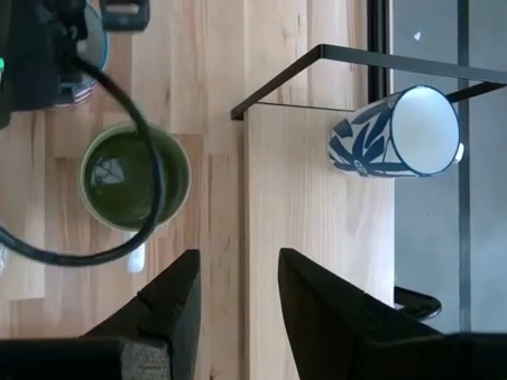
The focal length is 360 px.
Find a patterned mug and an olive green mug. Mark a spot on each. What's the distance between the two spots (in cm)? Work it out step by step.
Patterned mug: at (397, 139), depth ~ 31.7 cm
Olive green mug: at (116, 167), depth ~ 38.6 cm
Offset in the image plane ~ 26.4 cm
Depth offset = 38.6 - 31.7 = 6.9 cm
Total distance = sqrt(offset in the image plane**2 + depth offset**2) = sqrt(26.4**2 + 6.9**2) = 27.3 cm
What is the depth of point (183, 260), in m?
0.09
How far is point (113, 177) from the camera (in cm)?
38.6
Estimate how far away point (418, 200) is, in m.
1.70
